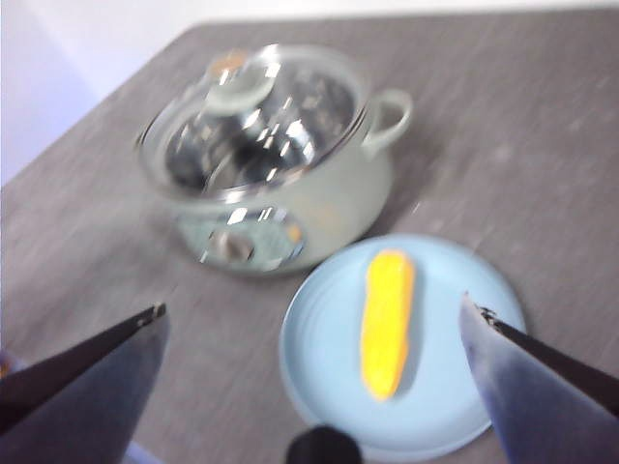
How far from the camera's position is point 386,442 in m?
0.329

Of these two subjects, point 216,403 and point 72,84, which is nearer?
point 216,403

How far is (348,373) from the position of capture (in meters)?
0.372

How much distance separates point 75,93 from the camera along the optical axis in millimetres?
1383

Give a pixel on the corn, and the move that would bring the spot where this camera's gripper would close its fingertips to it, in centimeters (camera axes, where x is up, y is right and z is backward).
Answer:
(386, 322), offset (-4.9, 5.7, -22.3)

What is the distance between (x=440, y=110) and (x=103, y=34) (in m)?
1.030

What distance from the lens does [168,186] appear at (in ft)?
1.335

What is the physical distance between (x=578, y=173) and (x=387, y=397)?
0.988ft

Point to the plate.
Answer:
(324, 371)

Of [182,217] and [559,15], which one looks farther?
[559,15]

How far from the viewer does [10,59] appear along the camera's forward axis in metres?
1.231

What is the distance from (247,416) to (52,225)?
0.453 metres

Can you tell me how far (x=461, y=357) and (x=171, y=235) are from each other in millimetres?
377

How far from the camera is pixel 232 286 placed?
1.566ft

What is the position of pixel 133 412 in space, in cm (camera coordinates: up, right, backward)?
(-4.5, -4.6, -10.9)

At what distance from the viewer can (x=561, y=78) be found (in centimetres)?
53.9

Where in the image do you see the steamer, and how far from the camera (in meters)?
[291, 185], 0.361 meters

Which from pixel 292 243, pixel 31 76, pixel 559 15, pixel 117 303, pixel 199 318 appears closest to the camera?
pixel 292 243

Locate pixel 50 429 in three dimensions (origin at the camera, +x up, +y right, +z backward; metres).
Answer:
(-0.036, -0.048, -0.079)

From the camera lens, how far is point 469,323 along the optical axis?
4.97 inches
